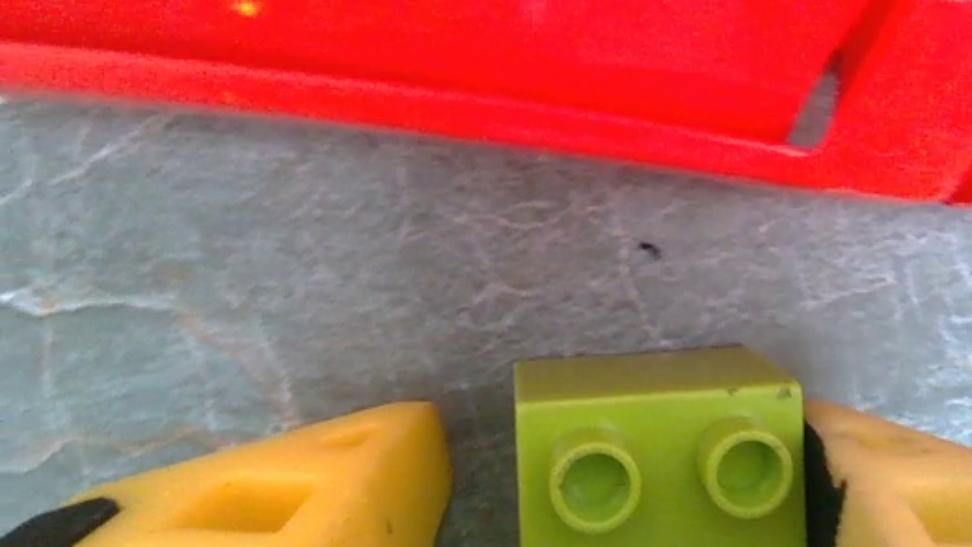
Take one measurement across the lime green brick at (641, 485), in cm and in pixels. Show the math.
Real span ≈ 3.1 cm
Edge pixels: (520, 489), (801, 481)
Span in the image = √((801 − 520)² + (489 − 481)²) = 281 px
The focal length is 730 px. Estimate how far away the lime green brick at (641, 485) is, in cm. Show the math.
Distance = focal length × real span / span in the image = 730 × 3.1 / 281 = 8.1 cm
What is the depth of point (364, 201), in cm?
9.4
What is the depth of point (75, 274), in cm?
9.0
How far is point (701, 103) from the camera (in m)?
0.062
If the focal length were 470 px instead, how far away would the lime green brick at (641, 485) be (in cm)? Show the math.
Distance = focal length × real span / span in the image = 470 × 3.1 / 281 = 5.2 cm
